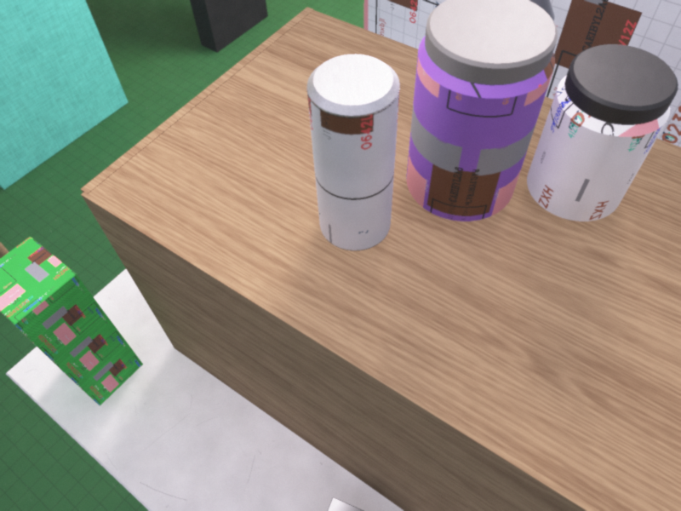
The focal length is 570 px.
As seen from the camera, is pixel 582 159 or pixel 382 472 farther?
pixel 382 472

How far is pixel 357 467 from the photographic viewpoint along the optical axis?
1.833 ft

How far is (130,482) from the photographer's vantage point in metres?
0.596

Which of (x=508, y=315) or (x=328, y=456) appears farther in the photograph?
(x=328, y=456)

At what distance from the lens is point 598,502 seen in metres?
0.313

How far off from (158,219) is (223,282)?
8.2cm

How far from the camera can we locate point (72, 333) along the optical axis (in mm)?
550

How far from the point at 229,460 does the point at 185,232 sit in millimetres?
294

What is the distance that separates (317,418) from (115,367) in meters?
0.260

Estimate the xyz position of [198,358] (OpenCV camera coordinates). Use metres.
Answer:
(-0.161, 0.117, 0.643)

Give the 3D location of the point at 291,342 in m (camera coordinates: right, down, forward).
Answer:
(-0.035, 0.063, 0.407)

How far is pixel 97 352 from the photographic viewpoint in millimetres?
594

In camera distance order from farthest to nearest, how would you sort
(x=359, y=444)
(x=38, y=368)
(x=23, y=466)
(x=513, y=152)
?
(x=23, y=466)
(x=38, y=368)
(x=359, y=444)
(x=513, y=152)

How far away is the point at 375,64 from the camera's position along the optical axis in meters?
0.327

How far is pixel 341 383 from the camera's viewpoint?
0.405 m

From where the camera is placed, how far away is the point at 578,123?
1.175ft

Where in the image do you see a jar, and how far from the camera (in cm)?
(477, 104), 33.4 cm

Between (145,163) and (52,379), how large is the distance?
34.2 cm
